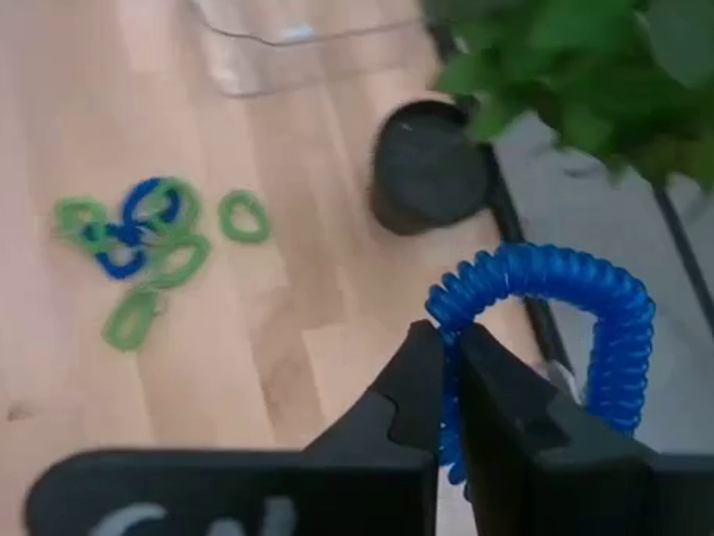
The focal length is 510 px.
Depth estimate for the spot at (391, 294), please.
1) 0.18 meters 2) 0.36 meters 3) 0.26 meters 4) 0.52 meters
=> 4) 0.52 meters
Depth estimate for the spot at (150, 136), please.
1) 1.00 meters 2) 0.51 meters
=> 2) 0.51 meters
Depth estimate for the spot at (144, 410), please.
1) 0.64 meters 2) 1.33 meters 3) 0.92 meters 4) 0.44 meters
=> 4) 0.44 meters
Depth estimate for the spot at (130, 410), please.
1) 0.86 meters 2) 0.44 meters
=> 2) 0.44 meters
